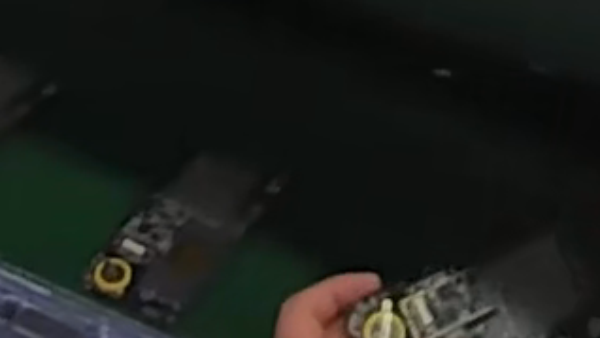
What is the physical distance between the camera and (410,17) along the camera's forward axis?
3.195 ft

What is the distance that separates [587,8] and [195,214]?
399 millimetres

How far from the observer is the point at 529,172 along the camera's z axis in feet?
3.093

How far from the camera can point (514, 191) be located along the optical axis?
942 mm

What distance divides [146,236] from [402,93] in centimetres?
30.7

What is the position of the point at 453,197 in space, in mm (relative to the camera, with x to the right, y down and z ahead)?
(114, 21, 946)

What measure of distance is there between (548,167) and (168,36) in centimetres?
29.6

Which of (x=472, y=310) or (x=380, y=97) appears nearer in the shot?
(x=472, y=310)

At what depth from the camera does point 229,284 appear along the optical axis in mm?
700

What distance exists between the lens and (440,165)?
94.5 cm

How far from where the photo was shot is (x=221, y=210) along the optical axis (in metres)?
0.720

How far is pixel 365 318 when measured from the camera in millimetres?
590

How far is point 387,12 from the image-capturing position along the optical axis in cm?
97.3

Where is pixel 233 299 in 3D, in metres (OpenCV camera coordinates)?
(-0.038, 0.073, 0.701)

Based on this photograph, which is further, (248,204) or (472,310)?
(248,204)

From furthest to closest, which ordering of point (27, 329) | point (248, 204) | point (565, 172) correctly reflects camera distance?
point (565, 172) → point (248, 204) → point (27, 329)

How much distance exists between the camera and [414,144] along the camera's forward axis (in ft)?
3.099

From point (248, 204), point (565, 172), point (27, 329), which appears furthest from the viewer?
point (565, 172)

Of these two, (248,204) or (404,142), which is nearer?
(248,204)

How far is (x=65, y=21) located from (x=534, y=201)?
0.367 meters

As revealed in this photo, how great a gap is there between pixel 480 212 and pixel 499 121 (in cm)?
6.9

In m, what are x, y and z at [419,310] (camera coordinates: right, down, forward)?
(0.057, 0.067, 0.597)

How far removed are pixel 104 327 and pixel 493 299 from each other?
0.617 feet
